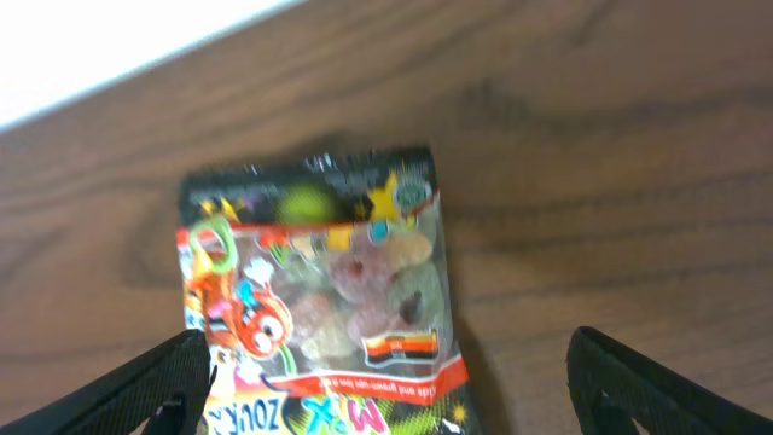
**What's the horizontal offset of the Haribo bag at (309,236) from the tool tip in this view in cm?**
Left: 2.6 cm.

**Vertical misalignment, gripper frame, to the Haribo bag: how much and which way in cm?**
Up: 0.6 cm.

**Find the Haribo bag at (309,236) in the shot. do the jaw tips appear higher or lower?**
Lower.

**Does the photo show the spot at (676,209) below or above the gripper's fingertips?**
Above.

